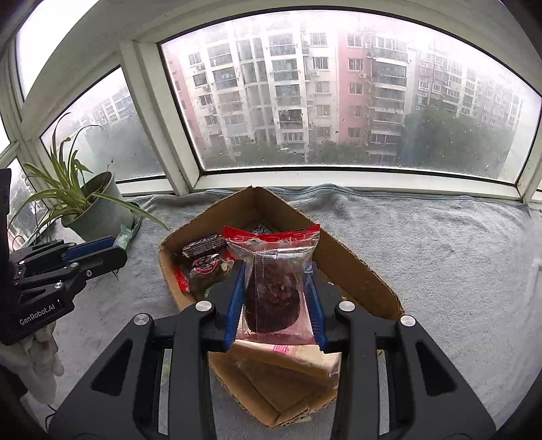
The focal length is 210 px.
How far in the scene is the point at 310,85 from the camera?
270 mm

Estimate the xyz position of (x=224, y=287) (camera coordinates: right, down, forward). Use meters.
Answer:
(-0.023, 0.035, 0.093)

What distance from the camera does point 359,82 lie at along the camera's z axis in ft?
0.82

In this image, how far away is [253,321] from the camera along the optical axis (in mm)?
101

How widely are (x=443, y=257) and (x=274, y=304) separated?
29.2cm

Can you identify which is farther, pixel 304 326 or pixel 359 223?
pixel 359 223

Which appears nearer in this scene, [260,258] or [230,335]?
[230,335]

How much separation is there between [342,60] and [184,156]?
318 mm

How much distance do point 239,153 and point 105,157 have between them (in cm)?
39.1

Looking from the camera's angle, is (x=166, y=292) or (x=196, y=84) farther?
(x=196, y=84)

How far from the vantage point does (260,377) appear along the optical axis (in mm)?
171

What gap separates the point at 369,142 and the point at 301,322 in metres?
0.33

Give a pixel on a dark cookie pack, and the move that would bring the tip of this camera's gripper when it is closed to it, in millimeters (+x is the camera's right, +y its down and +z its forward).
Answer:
[205, 261], offset (-85, 23, 122)

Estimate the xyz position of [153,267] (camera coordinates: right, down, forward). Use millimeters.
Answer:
(-194, 89, 295)

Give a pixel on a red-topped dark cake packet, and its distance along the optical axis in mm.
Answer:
[273, 287], 98 mm

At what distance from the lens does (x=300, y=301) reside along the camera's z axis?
9.8 cm

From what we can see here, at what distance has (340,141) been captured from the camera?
331mm

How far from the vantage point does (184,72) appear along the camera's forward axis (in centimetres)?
26.6

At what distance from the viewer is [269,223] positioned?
12.58 inches
